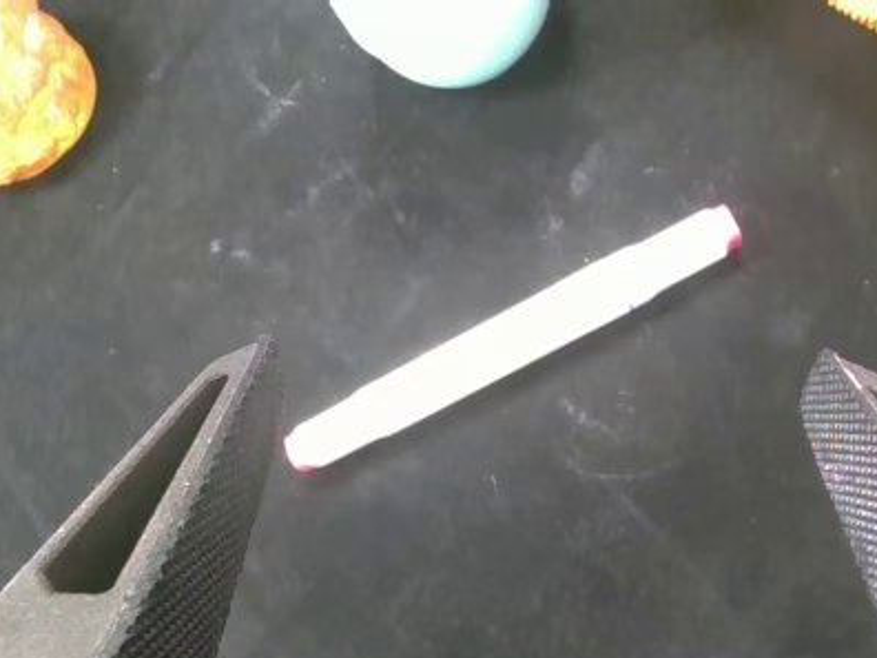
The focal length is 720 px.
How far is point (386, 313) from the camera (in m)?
0.245
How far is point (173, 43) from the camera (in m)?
0.293
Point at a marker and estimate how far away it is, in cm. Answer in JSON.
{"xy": [614, 284], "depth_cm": 21.5}
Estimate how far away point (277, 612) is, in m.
0.238
